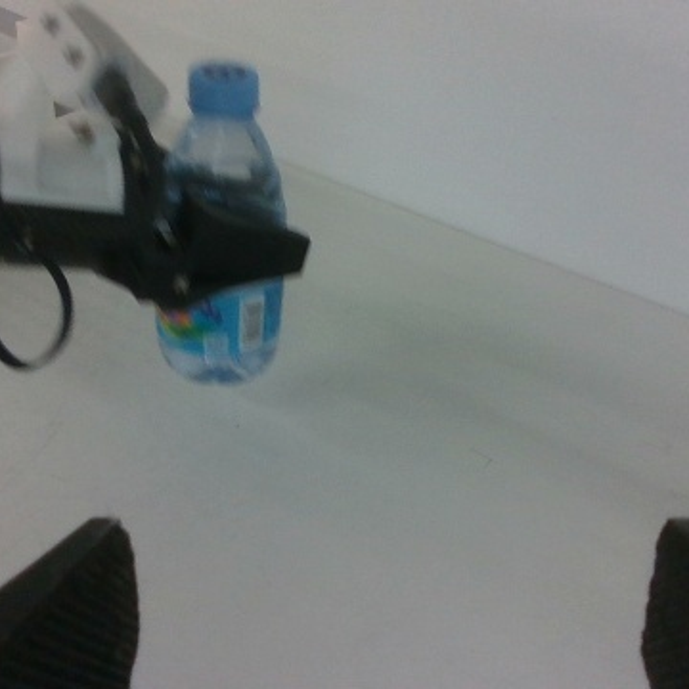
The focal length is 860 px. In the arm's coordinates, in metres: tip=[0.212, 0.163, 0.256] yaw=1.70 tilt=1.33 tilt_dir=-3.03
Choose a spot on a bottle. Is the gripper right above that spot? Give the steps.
Bottle: pixel (219, 182)
Spot straight below the gripper: below the picture
Gap right in the picture ≈ -0.063 m
Gap up in the picture ≈ 0.278 m
Picture right, in the arm's axes = (cos(yaw), sin(yaw)) = (cos(1.70), sin(1.70)) = (-0.129, 0.992)
Picture up, in the arm's axes = (-sin(yaw), cos(yaw)) = (-0.992, -0.129)
Move = gap right × picture right + gap up × picture up = -0.063 × (-0.129, 0.992) + 0.278 × (-0.992, -0.129) = (-0.268, -0.098) m
Target = tip + move = (0.212, 0.163) + (-0.268, -0.098) = (-0.056, 0.065) m
Length of the move = √((-0.268)² + (-0.098)²) = 0.285 m
Lined up (within 0.02 m)? 0.285 ≥ 0.02, so no
